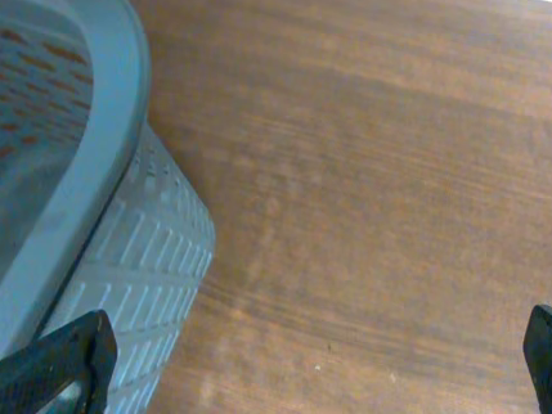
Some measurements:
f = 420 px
How far forward of the tool tip is the grey perforated basket @ x=26, y=171, along the tool axis? Answer: 30.2 centimeters.
Which side would I find the grey perforated basket @ x=26, y=171 on relative to my fingers, left or right? Answer: Left.
